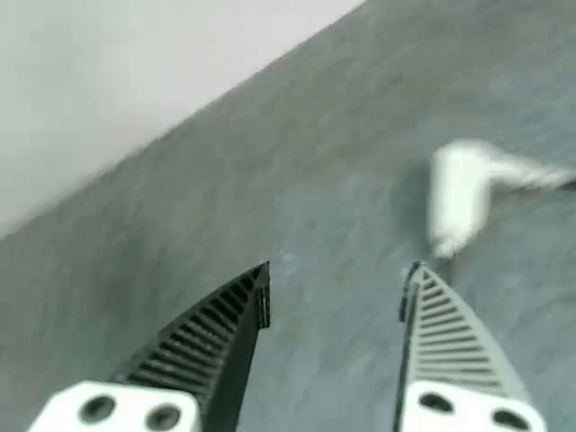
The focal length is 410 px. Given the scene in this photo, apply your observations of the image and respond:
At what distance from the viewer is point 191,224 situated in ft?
0.898

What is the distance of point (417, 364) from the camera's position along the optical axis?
0.083m

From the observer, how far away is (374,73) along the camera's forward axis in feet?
0.851

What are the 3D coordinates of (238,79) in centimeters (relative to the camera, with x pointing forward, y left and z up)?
(29.2, 3.5, 9.7)

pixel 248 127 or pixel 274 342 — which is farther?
pixel 248 127

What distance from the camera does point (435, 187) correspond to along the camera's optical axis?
0.673 feet

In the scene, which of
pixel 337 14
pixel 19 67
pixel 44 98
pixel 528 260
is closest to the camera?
pixel 528 260

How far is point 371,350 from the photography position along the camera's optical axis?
215 mm

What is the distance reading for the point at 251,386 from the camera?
0.756 feet

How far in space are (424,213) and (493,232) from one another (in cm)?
3.5

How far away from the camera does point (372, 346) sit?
21.6cm

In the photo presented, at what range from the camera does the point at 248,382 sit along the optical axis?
0.763ft

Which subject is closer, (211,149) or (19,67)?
(19,67)

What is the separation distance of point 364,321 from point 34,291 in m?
0.244

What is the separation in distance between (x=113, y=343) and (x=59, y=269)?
0.250 feet

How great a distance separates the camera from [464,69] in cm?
24.1

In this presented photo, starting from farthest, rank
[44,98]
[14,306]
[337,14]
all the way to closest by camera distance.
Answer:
[14,306], [337,14], [44,98]

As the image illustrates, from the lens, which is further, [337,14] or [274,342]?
[337,14]

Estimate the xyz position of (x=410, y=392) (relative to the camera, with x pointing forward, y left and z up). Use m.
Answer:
(0.074, -0.022, -0.032)

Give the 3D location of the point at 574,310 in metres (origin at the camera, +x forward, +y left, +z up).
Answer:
(0.191, -0.135, -0.044)

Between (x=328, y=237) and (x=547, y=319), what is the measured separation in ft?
0.378

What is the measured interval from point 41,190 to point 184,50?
0.532 feet

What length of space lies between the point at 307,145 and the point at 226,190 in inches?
2.43
